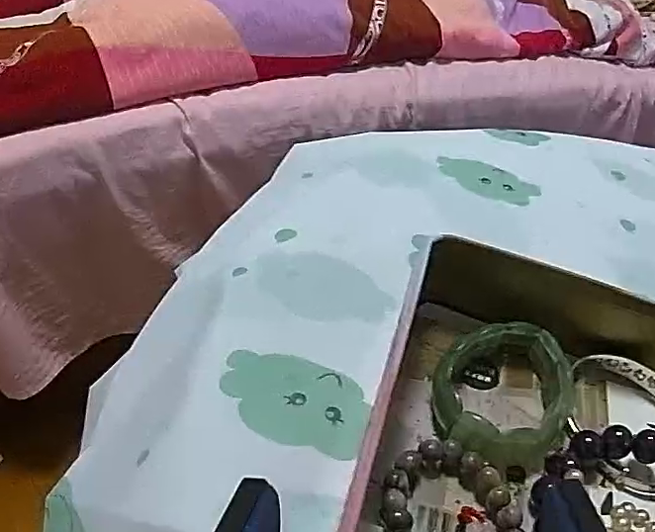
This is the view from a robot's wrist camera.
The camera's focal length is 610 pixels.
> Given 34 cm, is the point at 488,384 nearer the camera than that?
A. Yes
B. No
A.
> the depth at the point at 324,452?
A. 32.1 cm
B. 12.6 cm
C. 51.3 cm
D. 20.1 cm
D.
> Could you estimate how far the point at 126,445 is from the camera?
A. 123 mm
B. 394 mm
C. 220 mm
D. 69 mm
C.
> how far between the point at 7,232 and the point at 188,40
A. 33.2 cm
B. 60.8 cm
A.
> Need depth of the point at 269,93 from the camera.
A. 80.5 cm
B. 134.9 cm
A.
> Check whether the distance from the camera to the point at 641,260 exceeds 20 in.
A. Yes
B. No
B.
